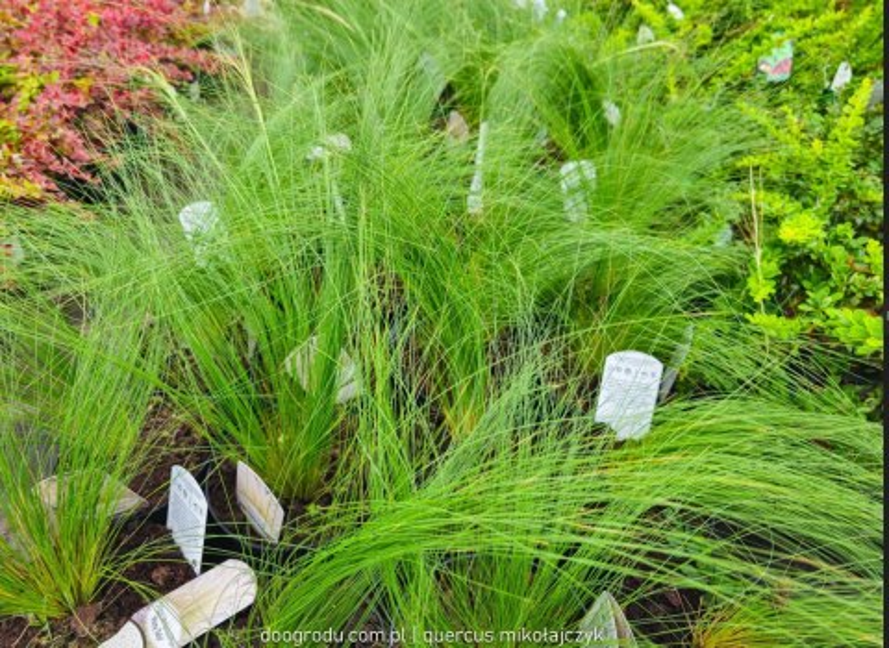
What depth would a depth sensor at the camera report for the handwritten plant tag near [187, 515], in centimeters? Reply in plain English.
Answer: It's roughly 87.7 cm from the lens.
